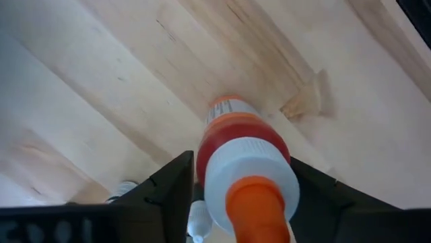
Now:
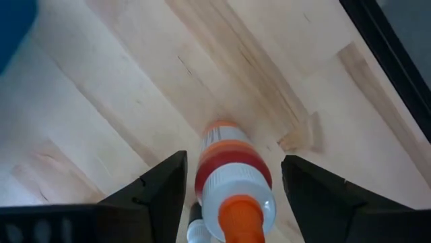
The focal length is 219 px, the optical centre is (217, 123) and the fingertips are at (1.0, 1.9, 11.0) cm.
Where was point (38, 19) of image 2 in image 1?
out of view
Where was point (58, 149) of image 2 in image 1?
[42, 140]
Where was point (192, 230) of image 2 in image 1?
[193, 212]
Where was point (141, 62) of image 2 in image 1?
[115, 31]
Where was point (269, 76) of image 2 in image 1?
[265, 33]
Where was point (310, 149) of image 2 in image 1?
[318, 114]
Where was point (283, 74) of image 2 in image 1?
[282, 29]
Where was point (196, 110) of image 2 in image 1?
[186, 82]
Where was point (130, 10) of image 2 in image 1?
out of view
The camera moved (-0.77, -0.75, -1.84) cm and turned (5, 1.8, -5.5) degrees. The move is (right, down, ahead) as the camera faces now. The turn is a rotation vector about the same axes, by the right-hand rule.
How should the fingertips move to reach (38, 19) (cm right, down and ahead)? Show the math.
Same point in image 1: out of view, so can't triangulate
Estimated depth ≈ 15.0 cm
Right of the camera ≈ -12.5 cm
Down from the camera ≈ -7.2 cm
Offset = (right, down, depth) - fingertips = (-12.5, -7.2, 15.0) - (1.0, 1.9, 11.0) = (-13.5, -9.1, 4.0) cm
Would closing now pinch that exact spot? no
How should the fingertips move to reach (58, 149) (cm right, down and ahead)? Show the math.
Same point in image 1: (42, 140)
Lens distortion: small
With the camera's turn undone = (42, 140) rotated by (-5, -1.8, 5.5) degrees = (27, 142)
Shift in x = 27 - 58 = -31 px
Pixels from centre = 27 - 217 = -190 px
Depth = (focal length * move right - pixels from centre * move ahead) / shift = (219 * (-0.77) - (-190) * (-1.84)) / (-31) = (-168.63 - 349.6) / (-31) = -518.23 / (-31) = 16.7 cm
Right of the camera ≈ -12.3 cm
Down from the camera ≈ 2.0 cm
Offset = (right, down, depth) - fingertips = (-12.3, 2.0, 16.7) - (1.0, 1.9, 11.0) = (-13.3, 0.1, 5.7) cm
Would closing now pinch that exact spot? no
